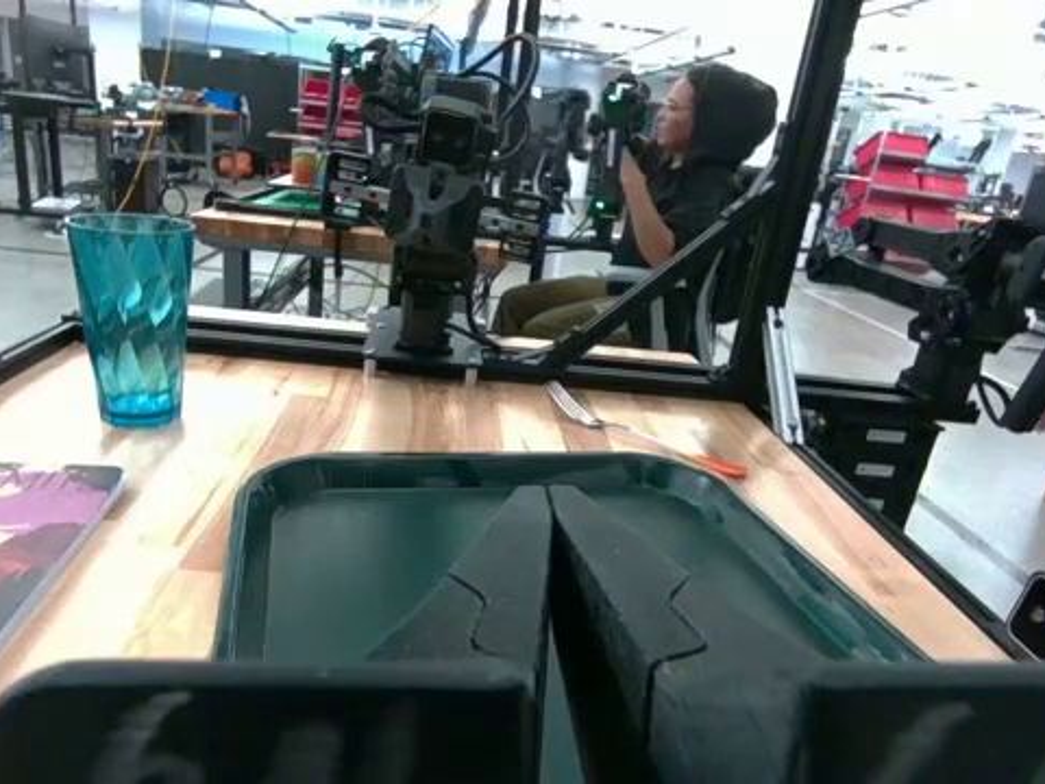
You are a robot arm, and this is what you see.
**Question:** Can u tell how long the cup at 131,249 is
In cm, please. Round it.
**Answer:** 17

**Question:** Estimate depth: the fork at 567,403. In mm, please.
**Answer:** 729

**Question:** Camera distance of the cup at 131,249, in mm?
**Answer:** 521

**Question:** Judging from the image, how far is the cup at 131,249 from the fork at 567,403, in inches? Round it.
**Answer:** 17

